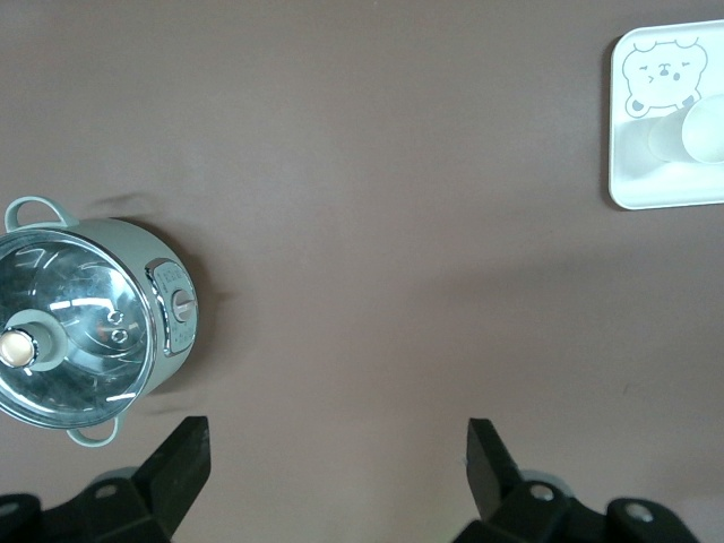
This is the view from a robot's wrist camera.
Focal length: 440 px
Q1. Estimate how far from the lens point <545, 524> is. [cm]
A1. Looking through the camera, point <545, 524> is about 9.3 centimetres away.

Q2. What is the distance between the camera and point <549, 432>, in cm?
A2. Along the camera's viewing axis, point <549, 432> is 64.2 centimetres out.

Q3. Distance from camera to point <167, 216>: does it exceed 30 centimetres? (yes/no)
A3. yes

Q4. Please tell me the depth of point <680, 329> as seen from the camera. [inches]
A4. Measured from the camera, point <680, 329> is 24.0 inches away.

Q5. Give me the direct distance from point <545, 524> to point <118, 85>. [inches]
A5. Straight-line distance, point <545, 524> to point <118, 85>: 26.9 inches.

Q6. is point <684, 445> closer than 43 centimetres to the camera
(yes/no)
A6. no

